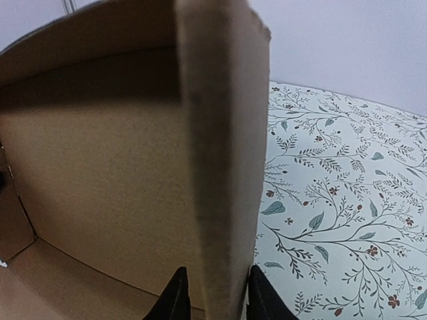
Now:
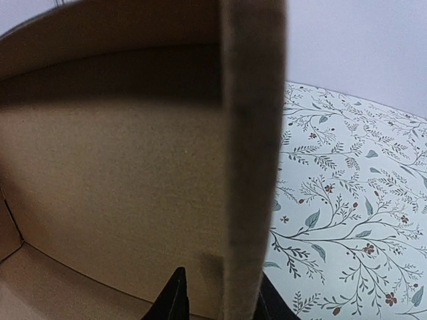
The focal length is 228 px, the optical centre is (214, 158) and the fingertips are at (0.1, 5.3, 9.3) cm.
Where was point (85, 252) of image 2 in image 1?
[95, 246]
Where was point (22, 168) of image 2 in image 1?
[35, 165]
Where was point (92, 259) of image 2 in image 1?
[101, 252]
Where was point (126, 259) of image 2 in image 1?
[134, 253]
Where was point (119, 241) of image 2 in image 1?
[127, 234]
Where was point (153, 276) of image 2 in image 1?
[160, 269]
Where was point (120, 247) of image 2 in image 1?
[128, 240]
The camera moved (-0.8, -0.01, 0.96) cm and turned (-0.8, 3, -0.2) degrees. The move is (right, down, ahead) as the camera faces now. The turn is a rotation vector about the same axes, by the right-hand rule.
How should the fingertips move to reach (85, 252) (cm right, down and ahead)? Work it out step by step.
Match in image 1: (95, 246)
Lens distortion: too large to triangulate
Depth ≈ 15.5 cm
Right of the camera ≈ -10.5 cm
Down from the camera ≈ 7.6 cm
From the fingertips = (right, down, depth) - fingertips = (-10.5, 7.6, 15.5) - (0.1, 5.3, 9.3) = (-10.6, 2.3, 6.2) cm
If I closed now, would that point be between the fingertips? no
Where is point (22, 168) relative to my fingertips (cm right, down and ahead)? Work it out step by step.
Match in image 1: (35, 165)
Lens distortion: too large to triangulate
Depth ≈ 14.0 cm
Right of the camera ≈ -15.7 cm
Down from the camera ≈ 0.8 cm
From the fingertips = (right, down, depth) - fingertips = (-15.7, 0.8, 14.0) - (0.1, 5.3, 9.3) = (-15.8, -4.5, 4.7) cm
If I closed now, would that point be between the fingertips? no
